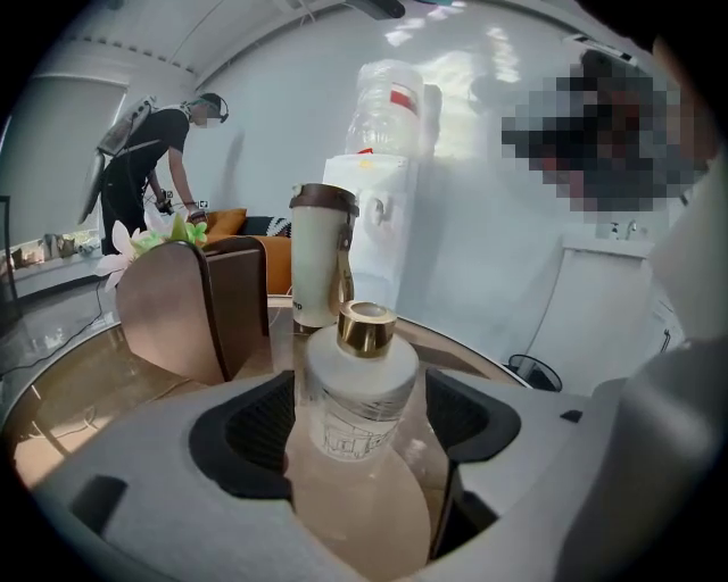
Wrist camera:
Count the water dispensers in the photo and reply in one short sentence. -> There is one water dispenser.
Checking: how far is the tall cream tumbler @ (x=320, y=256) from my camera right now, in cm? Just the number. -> 19.5
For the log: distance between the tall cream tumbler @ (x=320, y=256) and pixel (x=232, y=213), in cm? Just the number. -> 118.6
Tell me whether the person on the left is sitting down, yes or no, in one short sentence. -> No, the person on the left is standing and leaning forward.
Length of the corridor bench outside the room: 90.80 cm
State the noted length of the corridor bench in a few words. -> 90.80 cm
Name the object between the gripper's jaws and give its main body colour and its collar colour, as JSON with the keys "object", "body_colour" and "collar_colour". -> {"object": "bottle", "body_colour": "white", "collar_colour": "gold"}
